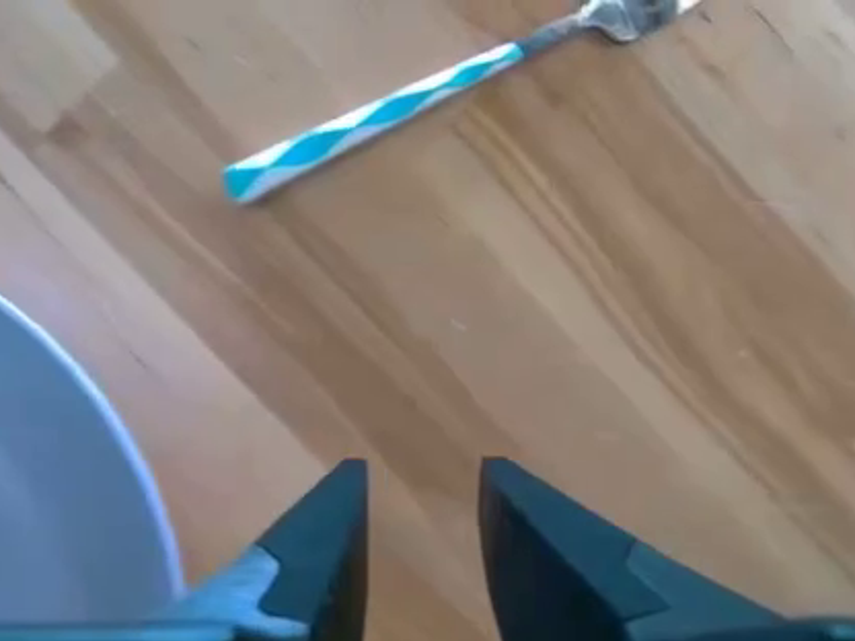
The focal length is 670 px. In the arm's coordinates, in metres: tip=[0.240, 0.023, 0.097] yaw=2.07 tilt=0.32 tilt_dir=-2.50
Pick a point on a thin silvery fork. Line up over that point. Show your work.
Thin silvery fork: pixel (325, 140)
Spot straight below the gripper: (409, 411)
Offset right in the image ≈ -0.028 m
Offset up in the image ≈ 0.089 m
Image right, in the arm's axes = (cos(yaw), sin(yaw)) = (cos(2.07), sin(2.07)) = (-0.479, 0.878)
Image up, in the arm's axes = (-sin(yaw), cos(yaw)) = (-0.878, -0.479)
Move = offset right × image right + offset up × image up = -0.028 × (-0.479, 0.878) + 0.089 × (-0.878, -0.479) = (-0.065, -0.067) m
New position = tip + move = (0.240, 0.023) + (-0.065, -0.067) = (0.175, -0.044) m
Distance to move = √((-0.065)² + (-0.067)²) = 0.093 m
Already lined up (within 0.02 m)? 0.093 ≥ 0.02, so no
